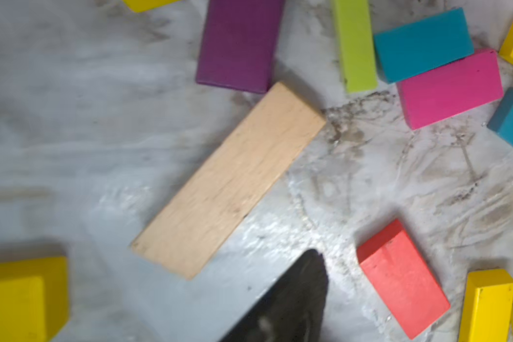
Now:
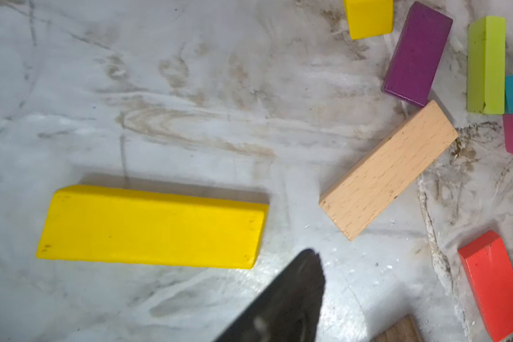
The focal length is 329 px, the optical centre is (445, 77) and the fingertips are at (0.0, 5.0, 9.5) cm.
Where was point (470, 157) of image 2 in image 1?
[357, 140]
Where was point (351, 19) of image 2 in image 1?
out of view
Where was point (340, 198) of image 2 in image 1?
[159, 235]
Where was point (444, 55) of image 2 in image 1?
[290, 15]
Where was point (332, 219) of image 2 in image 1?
[155, 261]
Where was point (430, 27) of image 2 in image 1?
out of view
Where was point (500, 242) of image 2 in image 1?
[406, 232]
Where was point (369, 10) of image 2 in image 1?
out of view
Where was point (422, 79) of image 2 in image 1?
[255, 56]
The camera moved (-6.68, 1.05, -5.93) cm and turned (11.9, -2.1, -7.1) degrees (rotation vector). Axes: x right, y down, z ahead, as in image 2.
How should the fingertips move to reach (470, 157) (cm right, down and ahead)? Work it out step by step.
Same point in image 1: (357, 140)
Lens distortion: small
With the camera's turn undone = (357, 140) rotated by (-11.9, 2.1, 7.1) degrees = (353, 202)
Shift in x = 353 - 470 = -117 px
Pixels from centre = 353 - 445 = -92 px
Depth = (focal length × move right - pixels from centre × move ahead) / shift = (329 × (-6.68) - (-92) × (-5.93)) / (-117) = (-2197.72 - 545.56) / (-117) = -2743.28 / (-117) = 23.4 cm
Right of the camera ≈ 1.8 cm
Down from the camera ≈ 5.3 cm
From the fingertips = (right, down, depth) - fingertips = (1.8, 5.3, 23.4) - (0.0, 5.0, 9.5) = (1.8, 0.3, 13.9) cm
Between the fingers? no
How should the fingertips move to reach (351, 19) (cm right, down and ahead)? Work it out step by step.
Same point in image 1: out of view, so can't triangulate
Depth by eye ≈ 20.3 cm
Right of the camera ≈ -5.8 cm
Down from the camera ≈ -3.3 cm
From the fingertips = (right, down, depth) - fingertips = (-5.8, -3.3, 20.3) - (0.0, 5.0, 9.5) = (-5.8, -8.3, 10.8) cm
Between the fingers? no
